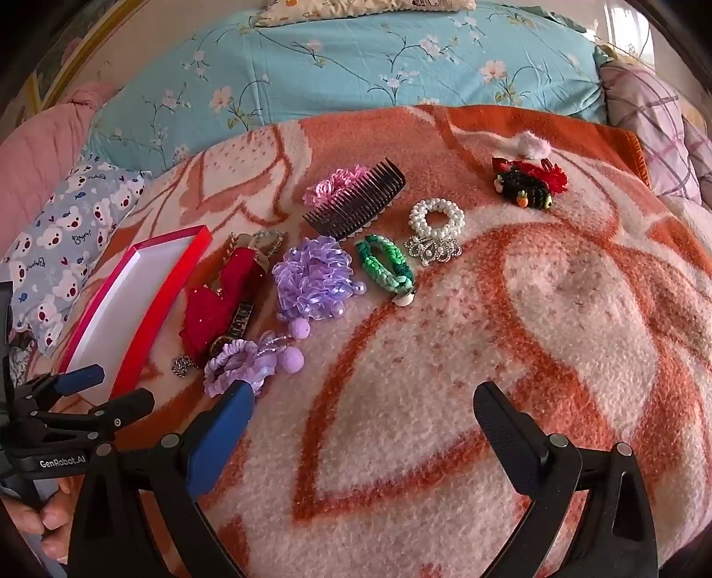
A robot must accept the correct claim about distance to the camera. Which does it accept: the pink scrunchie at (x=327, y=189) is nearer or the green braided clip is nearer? the green braided clip is nearer
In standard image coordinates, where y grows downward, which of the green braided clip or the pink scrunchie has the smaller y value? the pink scrunchie
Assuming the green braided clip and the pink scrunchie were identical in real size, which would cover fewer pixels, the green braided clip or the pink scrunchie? the pink scrunchie
